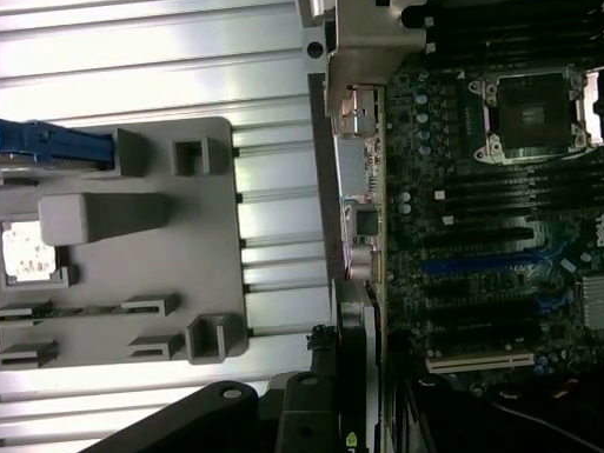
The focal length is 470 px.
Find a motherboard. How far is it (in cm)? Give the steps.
Location: (549, 206)
Opposite edges: (544, 21), (555, 372)
Size in the image = √((555 − 544)² + (372 − 21)²) = 351 px
Physical size ≈ 29.0 cm
Distance from the camera = focal length × physical size / size in the image = 470 × 29.0 / 351 = 38.8 cm
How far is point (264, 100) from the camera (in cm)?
39.7
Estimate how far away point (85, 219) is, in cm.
25.9
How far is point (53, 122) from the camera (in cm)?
40.1
